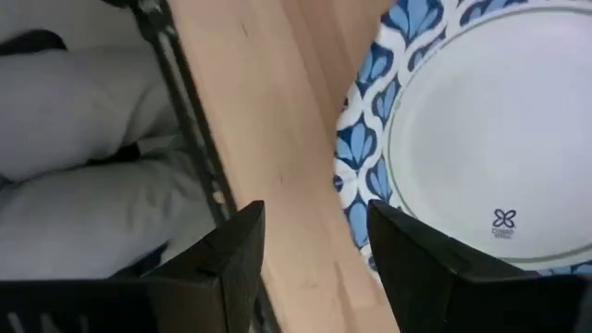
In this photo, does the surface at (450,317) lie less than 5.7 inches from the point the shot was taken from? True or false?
True.
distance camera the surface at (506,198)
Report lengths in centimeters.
15.9 centimeters.
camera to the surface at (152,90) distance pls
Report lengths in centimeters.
56.9 centimeters.
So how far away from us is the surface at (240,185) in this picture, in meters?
0.197 meters.
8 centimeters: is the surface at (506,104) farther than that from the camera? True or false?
True.
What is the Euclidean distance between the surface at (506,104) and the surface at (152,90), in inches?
22.6 inches.
